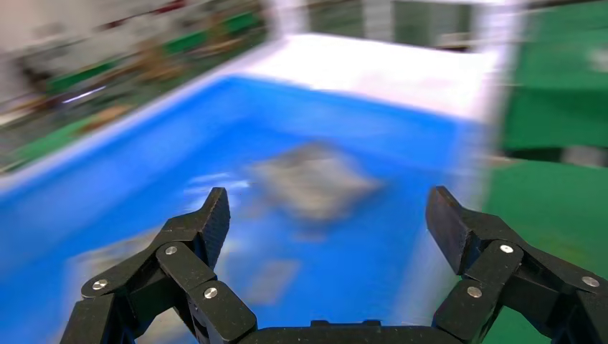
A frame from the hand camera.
### For this image, determine the depth of the surface at column 113, row 281. [inches]
3.7

### Nearer to camera: the surface at column 529, row 261, or the surface at column 594, row 216?
surface at column 529, row 261

### How far back from the lens is the surface at column 536, row 258, in inches?
4.0

